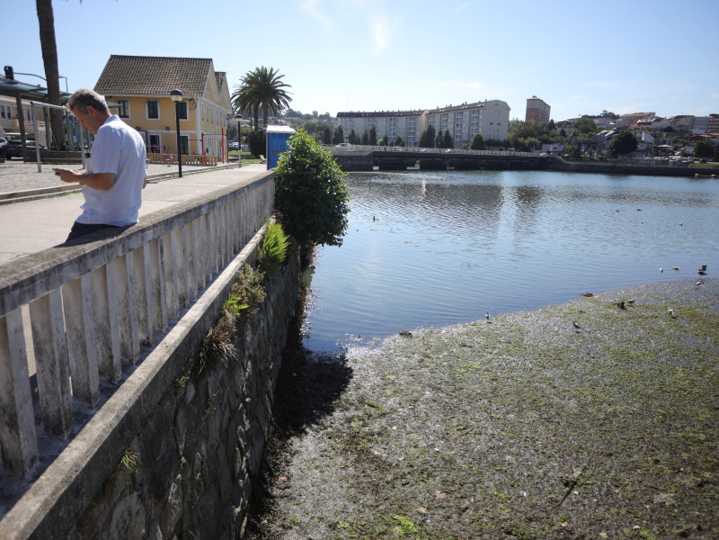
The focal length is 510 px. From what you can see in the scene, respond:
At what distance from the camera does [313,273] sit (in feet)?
58.2

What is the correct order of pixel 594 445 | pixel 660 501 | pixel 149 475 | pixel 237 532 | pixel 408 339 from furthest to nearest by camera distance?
pixel 408 339 > pixel 594 445 > pixel 660 501 > pixel 237 532 > pixel 149 475

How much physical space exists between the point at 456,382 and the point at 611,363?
11.3ft

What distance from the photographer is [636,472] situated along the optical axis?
6.69 m

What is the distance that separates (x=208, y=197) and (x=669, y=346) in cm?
1050

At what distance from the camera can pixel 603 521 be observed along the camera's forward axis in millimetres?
5834

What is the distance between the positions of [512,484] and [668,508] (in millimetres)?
1726

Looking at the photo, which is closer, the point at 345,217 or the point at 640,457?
the point at 640,457

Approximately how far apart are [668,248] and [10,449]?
27.6 meters

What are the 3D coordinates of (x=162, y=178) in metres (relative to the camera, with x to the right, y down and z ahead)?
(-8.04, -3.72, 20.69)

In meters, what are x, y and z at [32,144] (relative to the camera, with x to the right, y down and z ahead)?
(-20.62, -7.91, 31.80)

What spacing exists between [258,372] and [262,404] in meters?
0.51

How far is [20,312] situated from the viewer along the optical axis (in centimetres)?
216

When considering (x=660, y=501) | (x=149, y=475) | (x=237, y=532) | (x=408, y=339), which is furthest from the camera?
(x=408, y=339)

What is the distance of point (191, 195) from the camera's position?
14.2m

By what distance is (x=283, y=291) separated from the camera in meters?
10.6

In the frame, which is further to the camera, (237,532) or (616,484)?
(616,484)

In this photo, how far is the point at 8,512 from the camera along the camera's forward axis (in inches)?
79.0

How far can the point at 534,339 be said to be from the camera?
38.4 feet

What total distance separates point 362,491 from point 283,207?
7.81 meters

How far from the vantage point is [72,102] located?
368cm

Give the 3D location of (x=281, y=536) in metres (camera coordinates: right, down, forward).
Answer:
(-0.84, 2.86, 5.49)

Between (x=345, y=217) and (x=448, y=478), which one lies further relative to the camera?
(x=345, y=217)
